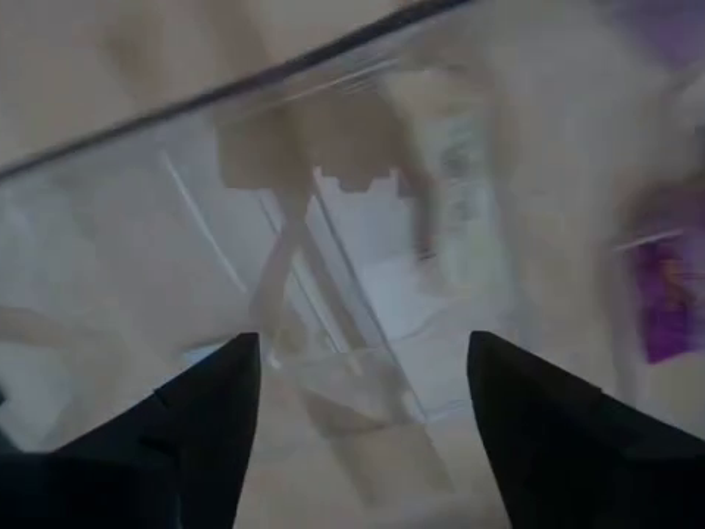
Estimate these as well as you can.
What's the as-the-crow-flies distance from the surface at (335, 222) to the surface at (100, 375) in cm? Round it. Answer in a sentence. It's about 13 centimeters.
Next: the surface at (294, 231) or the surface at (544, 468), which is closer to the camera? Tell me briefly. Closer: the surface at (544, 468)
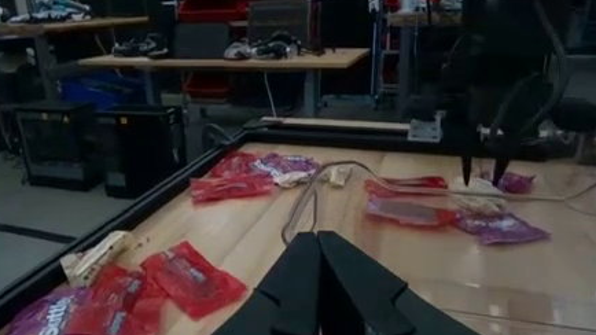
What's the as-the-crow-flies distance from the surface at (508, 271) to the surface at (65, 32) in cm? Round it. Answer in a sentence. It's about 367 centimeters.
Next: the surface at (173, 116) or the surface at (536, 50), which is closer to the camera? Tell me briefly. Closer: the surface at (536, 50)
